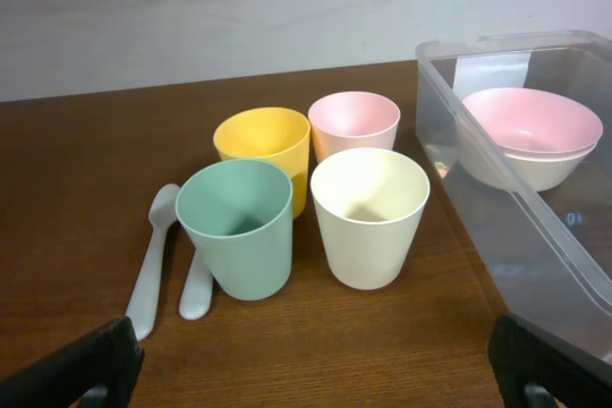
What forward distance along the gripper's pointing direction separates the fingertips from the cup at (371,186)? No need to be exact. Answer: 0.19 meters
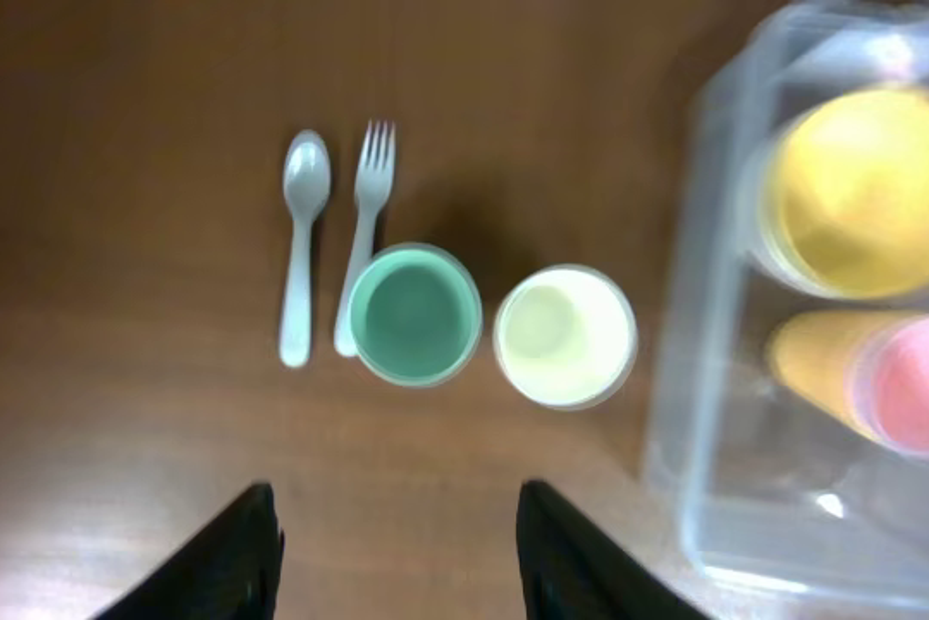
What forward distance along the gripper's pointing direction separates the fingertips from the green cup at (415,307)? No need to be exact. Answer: 0.24 meters
